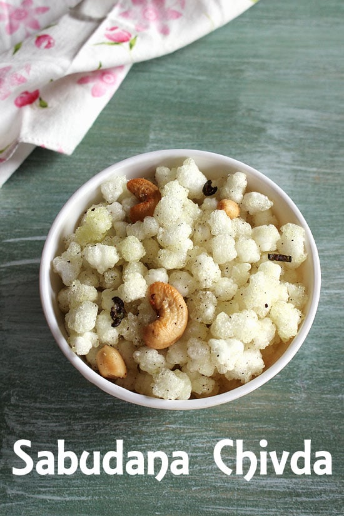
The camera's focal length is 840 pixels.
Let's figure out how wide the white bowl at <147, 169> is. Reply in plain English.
The white bowl at <147, 169>: about 0.102m.
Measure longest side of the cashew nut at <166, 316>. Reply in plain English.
0.024m or so.
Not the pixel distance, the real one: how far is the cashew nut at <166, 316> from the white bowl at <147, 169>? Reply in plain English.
Around 0.070m.
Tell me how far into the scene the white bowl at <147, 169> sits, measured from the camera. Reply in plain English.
That's 0.342m.
